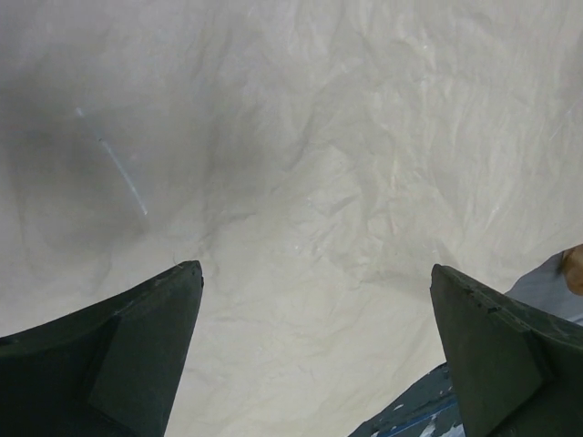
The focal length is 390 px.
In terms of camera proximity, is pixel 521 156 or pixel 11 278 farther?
pixel 521 156

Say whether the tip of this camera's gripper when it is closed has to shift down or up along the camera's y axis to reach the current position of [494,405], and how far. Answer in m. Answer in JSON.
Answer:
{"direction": "down", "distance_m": 0.027}

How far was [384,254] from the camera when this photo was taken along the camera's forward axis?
26.5cm

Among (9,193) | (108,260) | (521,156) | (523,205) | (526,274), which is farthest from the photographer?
(526,274)

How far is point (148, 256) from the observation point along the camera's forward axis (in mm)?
175

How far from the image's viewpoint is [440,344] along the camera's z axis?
0.358m

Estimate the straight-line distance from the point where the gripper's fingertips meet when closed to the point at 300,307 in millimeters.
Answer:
96

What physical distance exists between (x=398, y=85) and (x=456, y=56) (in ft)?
0.168

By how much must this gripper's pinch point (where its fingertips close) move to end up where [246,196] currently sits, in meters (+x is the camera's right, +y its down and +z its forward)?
(-0.030, -0.029, 0.042)

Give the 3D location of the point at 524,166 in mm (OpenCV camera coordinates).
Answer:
(203, -46, 326)

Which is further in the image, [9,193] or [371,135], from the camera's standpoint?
[371,135]

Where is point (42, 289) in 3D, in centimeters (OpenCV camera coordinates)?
(-9.5, 2.7, 15.7)

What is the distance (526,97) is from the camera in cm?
29.3

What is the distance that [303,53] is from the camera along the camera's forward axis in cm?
18.0

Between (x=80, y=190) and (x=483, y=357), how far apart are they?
146 mm

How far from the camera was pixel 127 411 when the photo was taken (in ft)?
0.311

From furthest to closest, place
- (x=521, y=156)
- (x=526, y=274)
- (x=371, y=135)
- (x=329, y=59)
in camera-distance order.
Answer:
(x=526, y=274) → (x=521, y=156) → (x=371, y=135) → (x=329, y=59)

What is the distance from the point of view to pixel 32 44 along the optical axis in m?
0.130

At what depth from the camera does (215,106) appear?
0.167m

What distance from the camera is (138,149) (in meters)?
0.158

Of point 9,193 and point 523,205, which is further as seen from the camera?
point 523,205

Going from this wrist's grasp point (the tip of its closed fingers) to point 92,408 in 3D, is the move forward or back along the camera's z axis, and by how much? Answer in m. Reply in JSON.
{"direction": "back", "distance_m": 0.068}

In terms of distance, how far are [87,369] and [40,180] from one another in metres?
0.091

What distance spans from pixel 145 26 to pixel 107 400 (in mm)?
122

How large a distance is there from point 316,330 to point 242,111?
0.485 ft

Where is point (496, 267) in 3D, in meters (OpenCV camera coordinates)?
(0.197, 0.047, 0.363)

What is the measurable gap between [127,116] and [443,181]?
208mm
